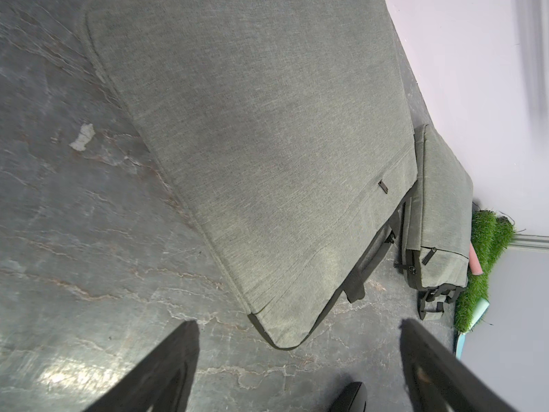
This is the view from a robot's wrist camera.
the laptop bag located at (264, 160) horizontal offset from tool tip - Left 0.025 m.
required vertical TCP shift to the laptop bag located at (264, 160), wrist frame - Up 0.030 m.
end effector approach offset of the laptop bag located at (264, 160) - 0.127 m.
